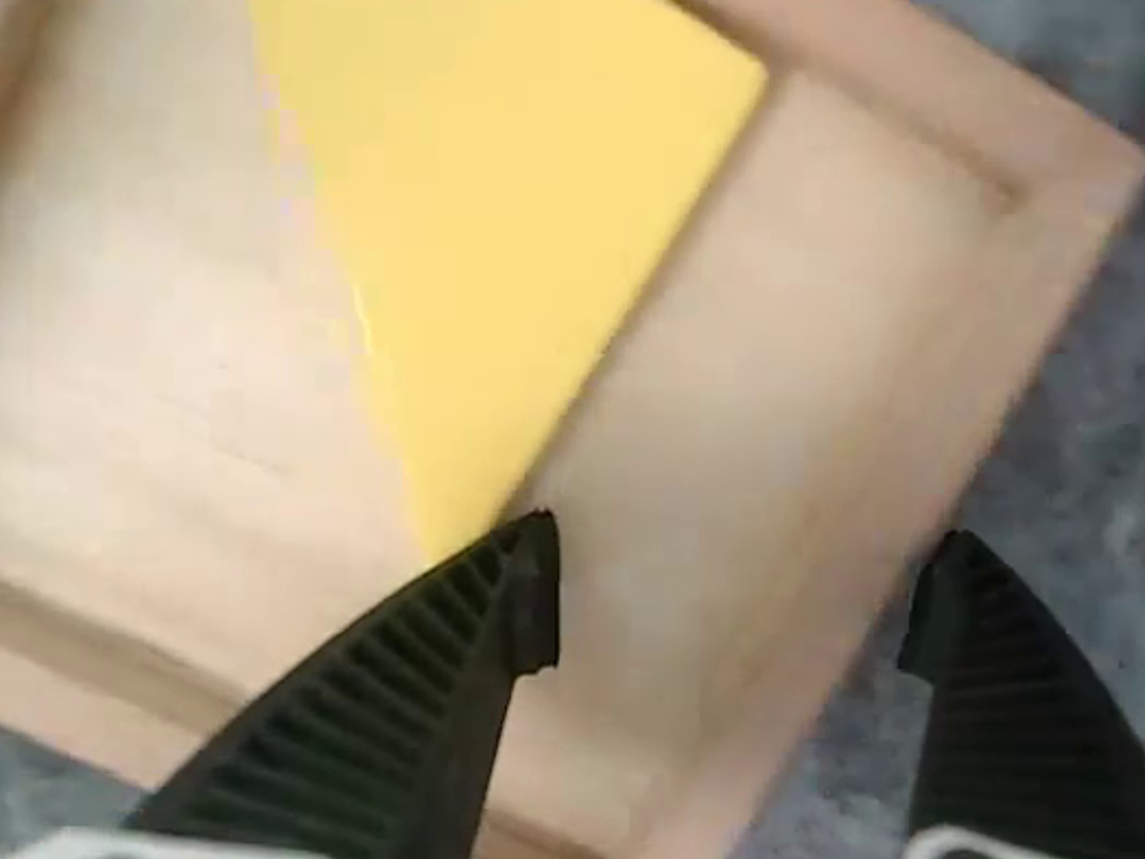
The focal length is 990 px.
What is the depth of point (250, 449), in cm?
12.6
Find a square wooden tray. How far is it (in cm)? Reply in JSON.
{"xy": [145, 481], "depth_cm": 12.7}
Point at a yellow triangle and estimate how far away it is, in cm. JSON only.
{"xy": [514, 121], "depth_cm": 11.3}
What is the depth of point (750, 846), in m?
0.134
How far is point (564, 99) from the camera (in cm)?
11.2
